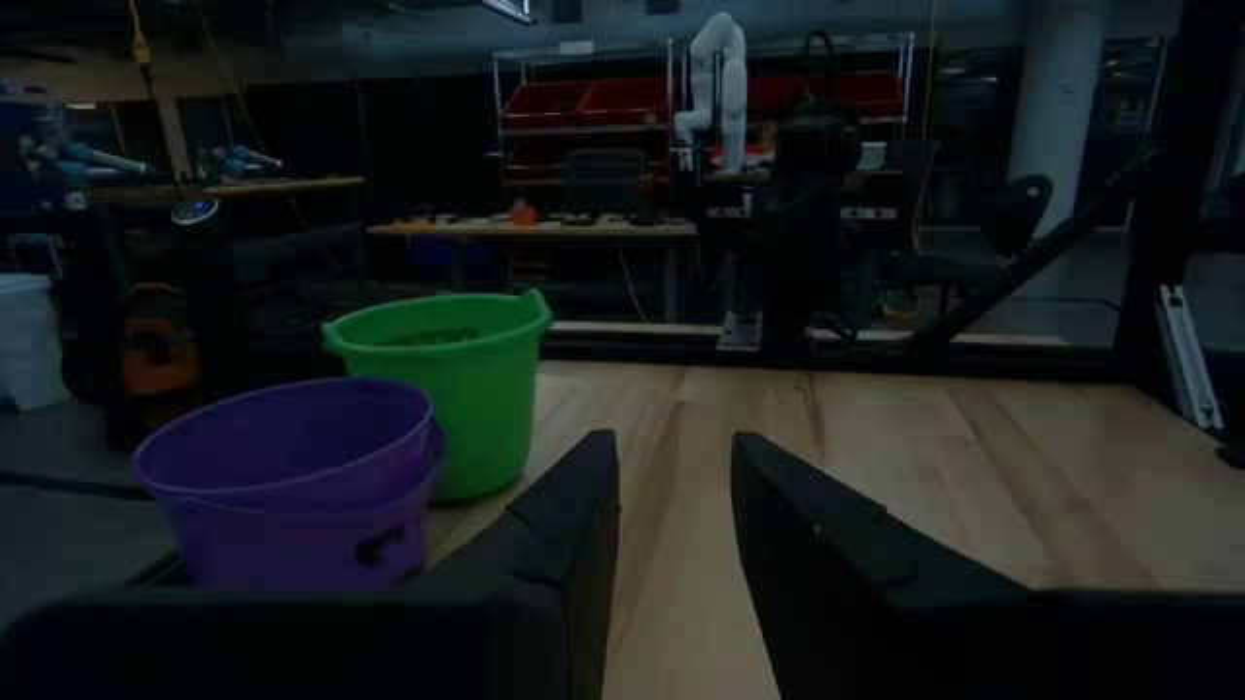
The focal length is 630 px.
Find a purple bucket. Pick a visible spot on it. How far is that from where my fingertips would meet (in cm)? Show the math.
Where the fingertips would meet: at (684, 465), depth: about 11.0 cm
Purple bucket: at (308, 446), depth: about 39.9 cm
Ahead = object depth - fingertip depth = 39.9 - 11.0 = 28.9 cm
Right of the fingertips: about -21.3 cm
Down from the fingertips: about 3.9 cm
Total distance = sqrt(ahead^2 + right^2 + down^2) = sqrt(28.9^2 + (-21.3)^2 + 3.9^2) = 36.1 cm
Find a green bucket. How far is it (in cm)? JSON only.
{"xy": [413, 352], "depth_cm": 40.3}
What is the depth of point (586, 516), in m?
0.07
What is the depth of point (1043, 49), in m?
4.40
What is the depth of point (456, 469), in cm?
45.8
